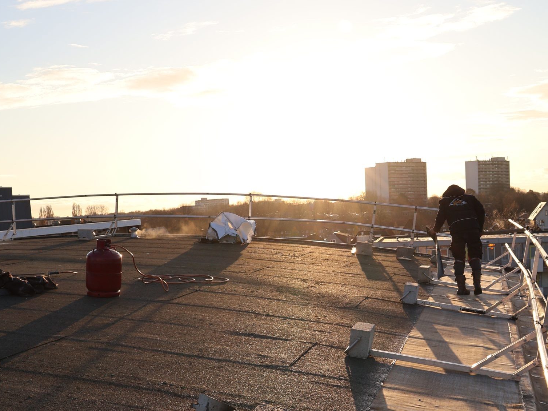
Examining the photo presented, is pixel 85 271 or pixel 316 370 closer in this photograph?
pixel 316 370

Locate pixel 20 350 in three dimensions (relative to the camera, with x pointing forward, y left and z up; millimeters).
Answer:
(5562, 2588, -1475)

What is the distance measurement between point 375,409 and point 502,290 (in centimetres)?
573

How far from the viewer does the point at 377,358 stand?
540 cm

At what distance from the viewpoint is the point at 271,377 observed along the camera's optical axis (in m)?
4.82

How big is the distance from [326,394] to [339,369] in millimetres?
612

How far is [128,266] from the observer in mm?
10877

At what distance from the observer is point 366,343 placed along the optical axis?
532cm

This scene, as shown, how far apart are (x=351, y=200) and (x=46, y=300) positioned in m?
7.92

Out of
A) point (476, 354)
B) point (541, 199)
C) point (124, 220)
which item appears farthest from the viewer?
point (541, 199)

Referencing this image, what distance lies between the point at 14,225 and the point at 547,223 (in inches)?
2005

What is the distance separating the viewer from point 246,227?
46.6 feet

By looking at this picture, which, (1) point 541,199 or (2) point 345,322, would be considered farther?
(1) point 541,199

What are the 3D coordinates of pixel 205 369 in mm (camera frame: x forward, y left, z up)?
(4991, 631, -1517)

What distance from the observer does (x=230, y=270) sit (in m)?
10.3

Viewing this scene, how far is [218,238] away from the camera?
13901mm

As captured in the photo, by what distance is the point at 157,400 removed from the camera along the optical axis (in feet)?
14.1

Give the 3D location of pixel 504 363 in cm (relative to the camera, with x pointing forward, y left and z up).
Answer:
(524, -226, -156)

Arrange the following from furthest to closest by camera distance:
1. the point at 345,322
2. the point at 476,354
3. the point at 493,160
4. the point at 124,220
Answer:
1. the point at 493,160
2. the point at 124,220
3. the point at 345,322
4. the point at 476,354

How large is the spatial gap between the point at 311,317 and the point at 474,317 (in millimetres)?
2233

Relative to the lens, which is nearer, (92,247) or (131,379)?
(131,379)

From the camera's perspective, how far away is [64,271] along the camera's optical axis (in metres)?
9.82

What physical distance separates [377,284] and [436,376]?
4.34 metres
